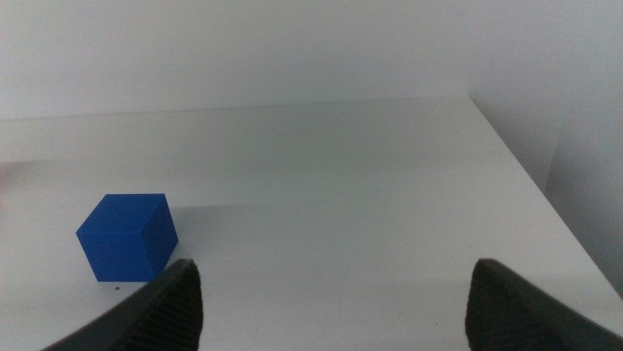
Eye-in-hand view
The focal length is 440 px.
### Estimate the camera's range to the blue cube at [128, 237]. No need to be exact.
32 cm

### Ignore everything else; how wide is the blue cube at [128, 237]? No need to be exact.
8 cm

